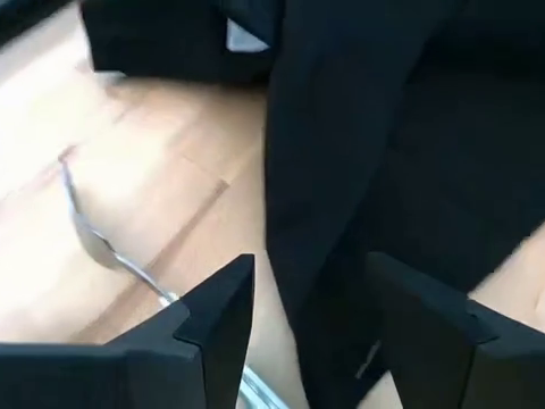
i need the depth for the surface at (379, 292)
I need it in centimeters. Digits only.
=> 9.3
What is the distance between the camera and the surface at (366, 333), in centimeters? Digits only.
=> 13.7
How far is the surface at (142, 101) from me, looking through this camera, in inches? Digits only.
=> 8.1
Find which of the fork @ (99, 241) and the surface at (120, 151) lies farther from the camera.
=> surface at (120, 151)
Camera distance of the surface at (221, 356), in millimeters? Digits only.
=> 67
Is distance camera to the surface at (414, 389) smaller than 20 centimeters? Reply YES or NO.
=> YES
